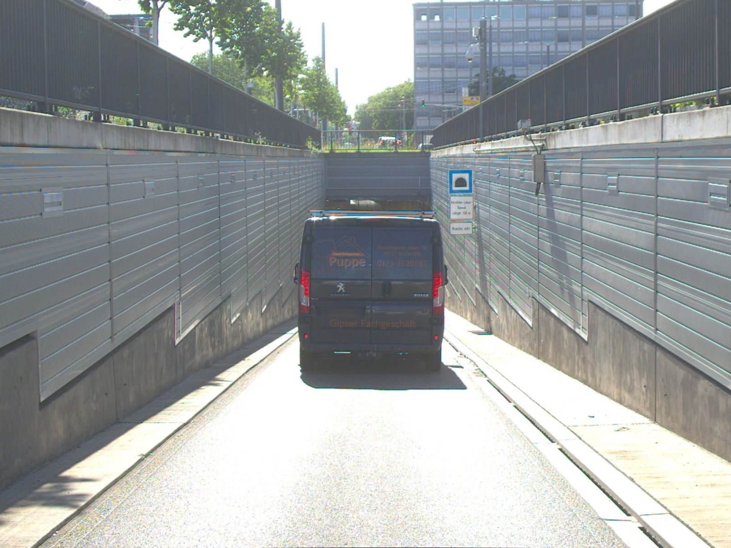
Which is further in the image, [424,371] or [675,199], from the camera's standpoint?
[424,371]

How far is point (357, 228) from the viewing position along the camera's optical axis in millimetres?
20960

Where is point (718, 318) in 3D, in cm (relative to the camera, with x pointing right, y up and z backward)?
(267, -34, -1179)

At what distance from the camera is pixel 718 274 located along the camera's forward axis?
1175 cm

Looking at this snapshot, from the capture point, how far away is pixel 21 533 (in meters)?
8.52

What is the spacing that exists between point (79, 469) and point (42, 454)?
55cm

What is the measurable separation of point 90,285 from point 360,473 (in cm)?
269

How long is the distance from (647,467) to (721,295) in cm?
141

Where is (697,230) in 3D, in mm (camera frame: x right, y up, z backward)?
(2676, 344, -12561)

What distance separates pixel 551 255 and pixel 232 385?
653 centimetres

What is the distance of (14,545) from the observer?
8.08 meters

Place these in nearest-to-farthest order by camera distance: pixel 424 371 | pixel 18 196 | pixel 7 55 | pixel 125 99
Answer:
pixel 18 196, pixel 7 55, pixel 125 99, pixel 424 371

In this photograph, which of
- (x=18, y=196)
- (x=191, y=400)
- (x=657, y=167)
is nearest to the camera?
(x=18, y=196)

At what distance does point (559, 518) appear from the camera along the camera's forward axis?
9410mm

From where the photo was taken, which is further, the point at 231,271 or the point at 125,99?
the point at 231,271

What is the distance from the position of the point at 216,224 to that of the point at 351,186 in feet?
172

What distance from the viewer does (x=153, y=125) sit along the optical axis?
57.1 ft

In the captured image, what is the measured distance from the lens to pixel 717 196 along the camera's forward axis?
11.8 m

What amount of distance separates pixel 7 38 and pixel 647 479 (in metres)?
5.35

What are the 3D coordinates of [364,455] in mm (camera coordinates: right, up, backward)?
(-10, -1442, -12517)

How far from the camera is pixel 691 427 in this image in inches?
513

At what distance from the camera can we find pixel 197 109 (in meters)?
21.5

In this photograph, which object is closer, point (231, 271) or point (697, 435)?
point (697, 435)
